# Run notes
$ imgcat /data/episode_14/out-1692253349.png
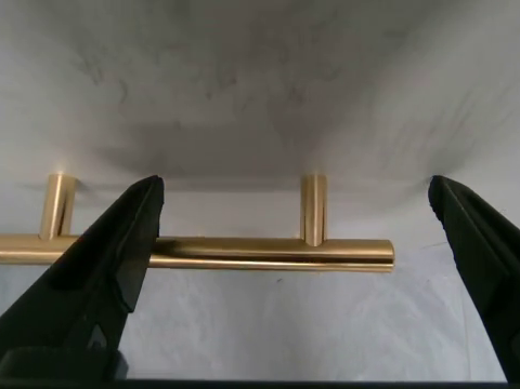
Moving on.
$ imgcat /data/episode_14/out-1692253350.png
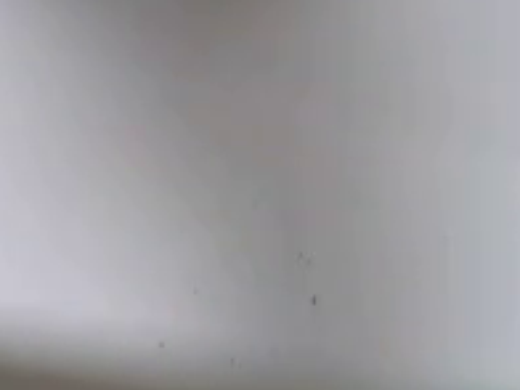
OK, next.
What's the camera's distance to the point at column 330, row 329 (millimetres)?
373 mm
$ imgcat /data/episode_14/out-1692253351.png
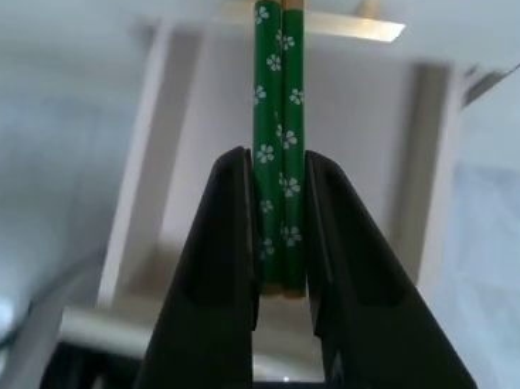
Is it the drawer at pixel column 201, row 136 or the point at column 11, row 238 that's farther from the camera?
the point at column 11, row 238
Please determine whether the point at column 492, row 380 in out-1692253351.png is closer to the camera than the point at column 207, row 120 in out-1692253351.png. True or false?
false
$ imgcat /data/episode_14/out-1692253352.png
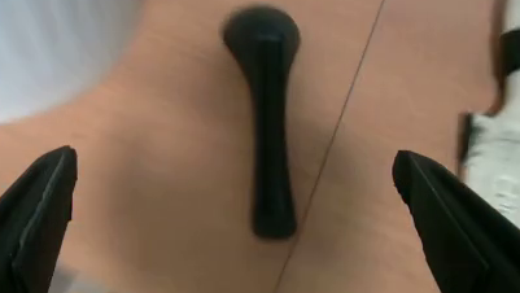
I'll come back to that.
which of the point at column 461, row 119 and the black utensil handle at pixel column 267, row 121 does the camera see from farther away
the point at column 461, row 119
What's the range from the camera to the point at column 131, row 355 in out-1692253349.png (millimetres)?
536 mm
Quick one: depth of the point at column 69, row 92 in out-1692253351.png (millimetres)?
896 mm
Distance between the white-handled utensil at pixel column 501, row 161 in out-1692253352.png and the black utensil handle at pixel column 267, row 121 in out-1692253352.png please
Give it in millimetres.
126 mm
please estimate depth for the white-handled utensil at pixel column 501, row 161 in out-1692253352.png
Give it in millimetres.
241 mm
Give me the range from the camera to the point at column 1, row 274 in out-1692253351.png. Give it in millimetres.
1082 mm
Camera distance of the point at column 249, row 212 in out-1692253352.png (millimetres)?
211 mm
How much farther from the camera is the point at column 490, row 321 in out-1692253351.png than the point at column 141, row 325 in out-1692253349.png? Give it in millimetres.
444 mm
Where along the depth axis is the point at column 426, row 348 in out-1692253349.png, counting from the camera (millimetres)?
511 mm
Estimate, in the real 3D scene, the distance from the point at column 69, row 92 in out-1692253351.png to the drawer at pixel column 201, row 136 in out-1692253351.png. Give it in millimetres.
384 mm
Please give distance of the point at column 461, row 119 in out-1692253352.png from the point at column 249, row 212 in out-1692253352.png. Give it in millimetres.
148 mm
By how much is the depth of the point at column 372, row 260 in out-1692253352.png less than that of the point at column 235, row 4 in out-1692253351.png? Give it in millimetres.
193 mm
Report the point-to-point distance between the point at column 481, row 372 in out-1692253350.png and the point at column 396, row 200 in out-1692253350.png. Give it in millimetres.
80 mm
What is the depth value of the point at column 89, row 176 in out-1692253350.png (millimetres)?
372 mm
